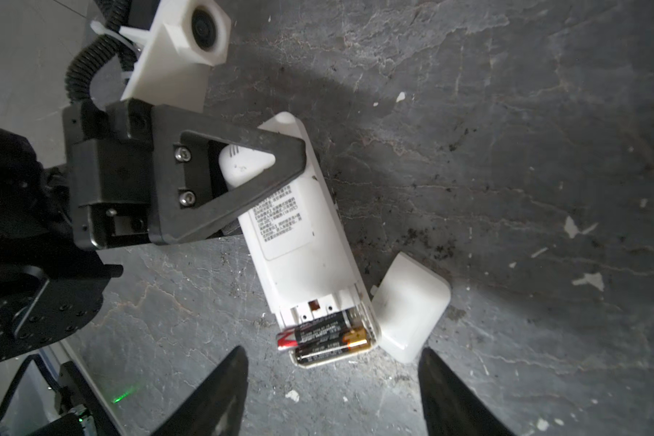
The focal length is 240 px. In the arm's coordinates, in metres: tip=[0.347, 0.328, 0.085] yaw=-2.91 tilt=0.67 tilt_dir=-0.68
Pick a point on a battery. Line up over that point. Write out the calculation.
Battery: at (316, 330)
Where the gripper would land: (362, 325)
Gap right in the image ≈ -0.023 m
Gap up in the image ≈ -0.004 m
Image right, in the arm's axes = (cos(yaw), sin(yaw)) = (cos(-2.91), sin(-2.91)) = (-0.973, -0.230)
Image up, in the arm's axes = (-sin(yaw), cos(yaw)) = (0.230, -0.973)
Move = gap right * image right + gap up * image up = -0.023 * (-0.973, -0.230) + (-0.004) * (0.230, -0.973) = (0.021, 0.009) m
Goal = tip + move = (0.347, 0.328) + (0.021, 0.009) = (0.368, 0.337) m
Length of the move = sqrt(0.021^2 + 0.009^2) = 0.023 m
Lined up to begin with (within 0.02 m)? 0.023 >= 0.02, so no
